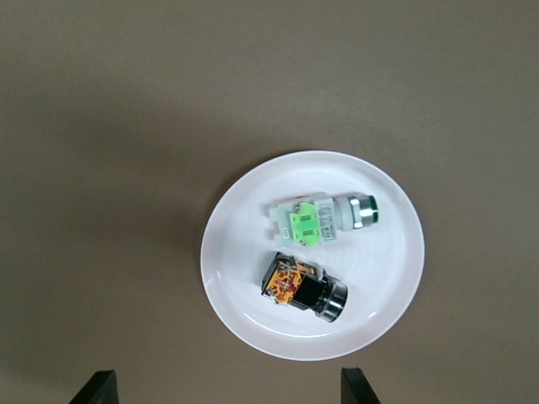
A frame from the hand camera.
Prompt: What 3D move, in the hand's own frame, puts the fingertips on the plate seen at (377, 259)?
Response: 11.9 centimetres right, then 2.1 centimetres up, then 16.8 centimetres forward.

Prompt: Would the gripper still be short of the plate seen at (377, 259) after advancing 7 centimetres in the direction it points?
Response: Yes.

